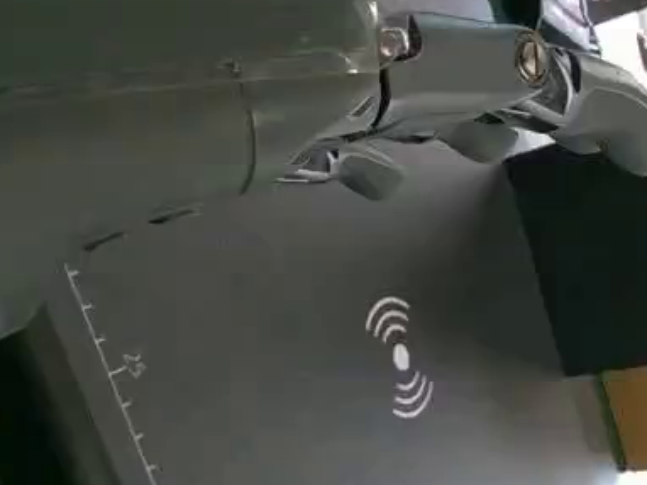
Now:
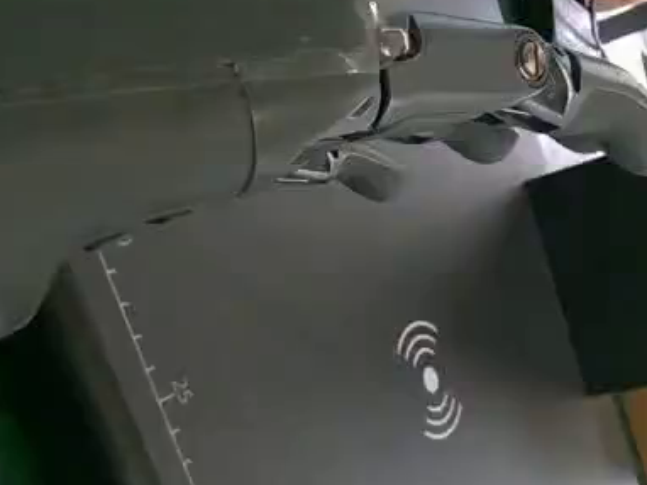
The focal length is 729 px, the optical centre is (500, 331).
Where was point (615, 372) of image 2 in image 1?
[594, 354]
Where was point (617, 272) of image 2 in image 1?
[597, 252]
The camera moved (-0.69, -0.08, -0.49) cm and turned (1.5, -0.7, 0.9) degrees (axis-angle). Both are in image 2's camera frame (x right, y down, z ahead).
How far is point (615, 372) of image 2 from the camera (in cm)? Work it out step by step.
Match in image 1: (594, 354)
Lens distortion: small
Corrected for the turn = (594, 354) rotated by (-1.5, 0.7, -0.9) degrees = (604, 372)
Disparity in x = 604 - 615 = -11 px
Pixels from centre = 604 - 500 = 104 px
Depth = (focal length · move right - pixels from centre · move ahead) / disparity = (729 · (-0.69) - 104 · (-0.49)) / (-11) = (-503.01 - (-50.96)) / (-11) = -452.05 / (-11) = 41.1 cm
